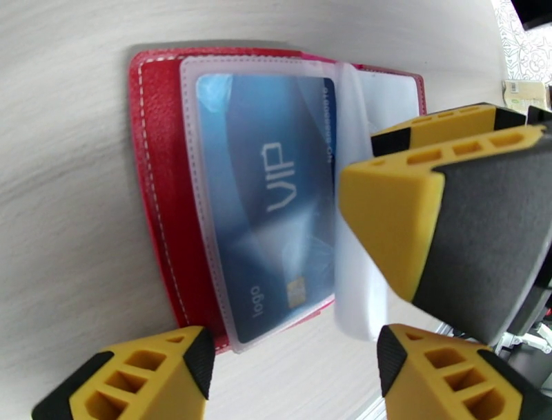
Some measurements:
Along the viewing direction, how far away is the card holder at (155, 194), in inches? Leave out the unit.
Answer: 2.9
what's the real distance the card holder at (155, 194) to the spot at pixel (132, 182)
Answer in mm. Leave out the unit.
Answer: 9
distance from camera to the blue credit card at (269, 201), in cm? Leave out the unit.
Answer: 9.1
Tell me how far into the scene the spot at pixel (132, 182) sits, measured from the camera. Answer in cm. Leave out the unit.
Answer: 7.3
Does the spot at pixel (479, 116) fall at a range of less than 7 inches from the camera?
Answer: Yes
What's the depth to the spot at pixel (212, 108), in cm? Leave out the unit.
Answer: 7.6
